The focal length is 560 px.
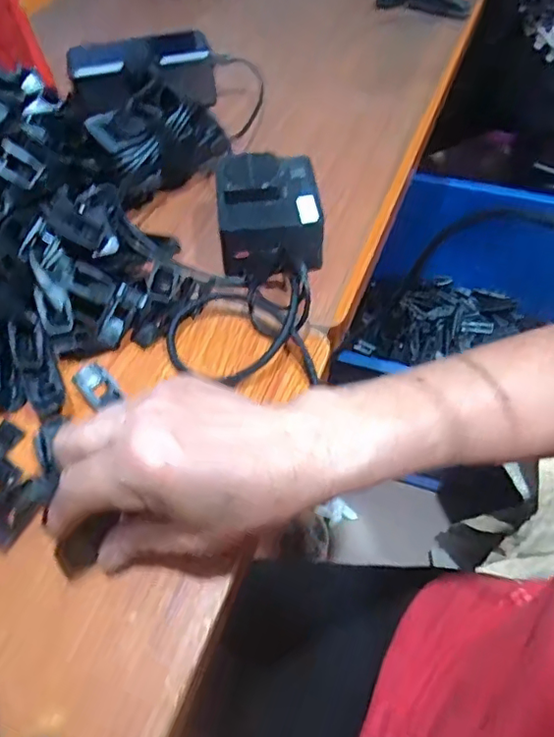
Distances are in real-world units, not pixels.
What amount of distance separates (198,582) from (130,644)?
0.136 feet

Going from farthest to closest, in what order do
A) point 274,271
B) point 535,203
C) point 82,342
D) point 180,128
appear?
1. point 535,203
2. point 180,128
3. point 274,271
4. point 82,342

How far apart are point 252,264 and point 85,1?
642 mm

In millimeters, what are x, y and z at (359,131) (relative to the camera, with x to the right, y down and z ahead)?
(93, -268, 629)

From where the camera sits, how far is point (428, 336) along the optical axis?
1010 millimetres

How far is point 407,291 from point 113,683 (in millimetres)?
918

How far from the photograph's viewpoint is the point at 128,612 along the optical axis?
0.904 ft

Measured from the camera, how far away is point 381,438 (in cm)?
26.4

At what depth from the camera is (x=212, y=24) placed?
2.548ft

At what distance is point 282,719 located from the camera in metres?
0.384

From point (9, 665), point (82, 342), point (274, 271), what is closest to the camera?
point (9, 665)

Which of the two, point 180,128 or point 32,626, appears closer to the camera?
point 32,626

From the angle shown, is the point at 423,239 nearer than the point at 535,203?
No

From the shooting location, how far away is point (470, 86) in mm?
847

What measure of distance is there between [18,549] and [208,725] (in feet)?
0.627

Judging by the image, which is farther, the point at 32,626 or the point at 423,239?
the point at 423,239

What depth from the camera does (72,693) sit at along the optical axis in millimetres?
256

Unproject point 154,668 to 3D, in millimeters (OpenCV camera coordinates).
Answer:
(-57, 139, 261)

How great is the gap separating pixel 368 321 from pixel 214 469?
82.3cm

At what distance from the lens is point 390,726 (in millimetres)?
366

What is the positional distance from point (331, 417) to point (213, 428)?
0.194ft

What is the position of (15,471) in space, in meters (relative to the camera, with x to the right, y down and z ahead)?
(-0.148, 0.058, 0.315)

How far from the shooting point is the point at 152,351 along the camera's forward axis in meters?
0.367
